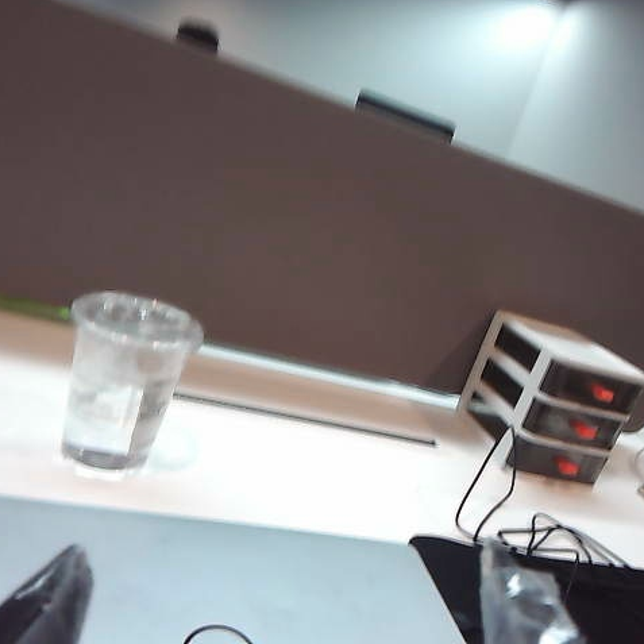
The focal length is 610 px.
Compared with the laptop, does the cup have more room between it and the photo's top edge? -> no
Trimming the picture strip by strip from its top, does the laptop survive longer than the cup? -> yes
Relative to the laptop, is a leftward gripper move in the camera view a move away from or toward it? -> toward
